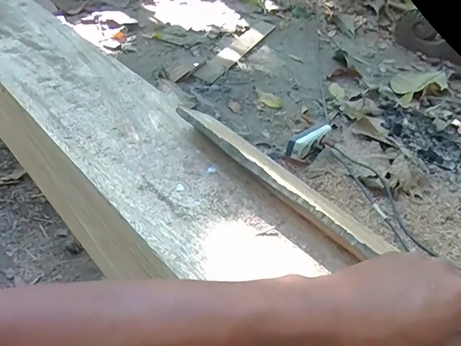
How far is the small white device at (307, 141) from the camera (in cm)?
115.9
